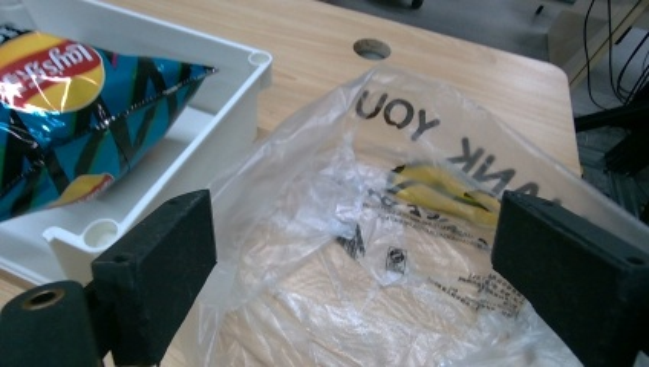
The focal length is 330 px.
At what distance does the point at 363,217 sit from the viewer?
0.895ft

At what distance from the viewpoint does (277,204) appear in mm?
269

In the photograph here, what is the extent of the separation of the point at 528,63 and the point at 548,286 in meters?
0.470

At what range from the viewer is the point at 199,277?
8.8cm

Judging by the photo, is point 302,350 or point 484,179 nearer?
point 302,350

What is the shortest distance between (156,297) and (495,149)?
0.836ft

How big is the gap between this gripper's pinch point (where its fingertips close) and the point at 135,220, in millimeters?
126

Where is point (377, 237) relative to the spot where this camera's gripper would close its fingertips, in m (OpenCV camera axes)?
(0.033, 0.037, 0.151)

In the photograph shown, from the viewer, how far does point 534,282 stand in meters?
0.081

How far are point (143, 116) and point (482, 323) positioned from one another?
27.6 centimetres

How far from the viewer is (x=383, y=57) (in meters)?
0.425

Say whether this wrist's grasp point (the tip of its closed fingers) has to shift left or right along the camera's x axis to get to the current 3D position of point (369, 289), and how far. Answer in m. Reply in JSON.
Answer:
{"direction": "right", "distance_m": 0.024}

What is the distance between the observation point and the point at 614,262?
0.061m

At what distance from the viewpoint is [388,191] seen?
0.947 ft

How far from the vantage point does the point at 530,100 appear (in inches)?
15.61

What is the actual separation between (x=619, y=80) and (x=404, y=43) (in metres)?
1.585

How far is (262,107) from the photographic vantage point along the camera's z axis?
0.349 meters

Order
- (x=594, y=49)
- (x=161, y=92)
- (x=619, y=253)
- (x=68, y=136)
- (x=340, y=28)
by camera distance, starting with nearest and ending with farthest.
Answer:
(x=619, y=253) < (x=68, y=136) < (x=161, y=92) < (x=340, y=28) < (x=594, y=49)

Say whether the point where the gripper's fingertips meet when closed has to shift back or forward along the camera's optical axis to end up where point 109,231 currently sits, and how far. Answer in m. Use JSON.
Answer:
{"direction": "forward", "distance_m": 0.058}

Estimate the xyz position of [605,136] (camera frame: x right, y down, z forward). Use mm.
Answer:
(1050, -173, 1231)

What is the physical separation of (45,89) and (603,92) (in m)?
1.874

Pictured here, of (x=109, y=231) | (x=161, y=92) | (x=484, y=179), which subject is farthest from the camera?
(x=484, y=179)

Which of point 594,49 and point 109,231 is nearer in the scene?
point 109,231

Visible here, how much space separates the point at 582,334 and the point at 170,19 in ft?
1.671

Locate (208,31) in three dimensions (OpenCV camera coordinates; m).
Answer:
(-0.148, -0.196, 0.426)

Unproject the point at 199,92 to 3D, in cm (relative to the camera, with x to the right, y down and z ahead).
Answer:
(-12.1, -8.8, 32.3)
